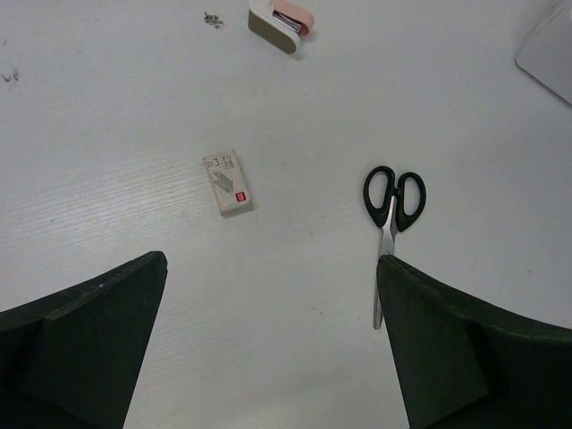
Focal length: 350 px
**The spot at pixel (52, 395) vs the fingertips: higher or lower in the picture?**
lower

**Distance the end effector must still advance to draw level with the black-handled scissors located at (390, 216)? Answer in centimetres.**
13.8

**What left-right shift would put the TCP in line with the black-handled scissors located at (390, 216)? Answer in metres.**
0.110 to the right

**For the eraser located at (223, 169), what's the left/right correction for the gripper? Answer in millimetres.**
48 to the left

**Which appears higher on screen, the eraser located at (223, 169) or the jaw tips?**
the eraser located at (223, 169)

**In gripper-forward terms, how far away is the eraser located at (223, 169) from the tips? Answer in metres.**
0.154

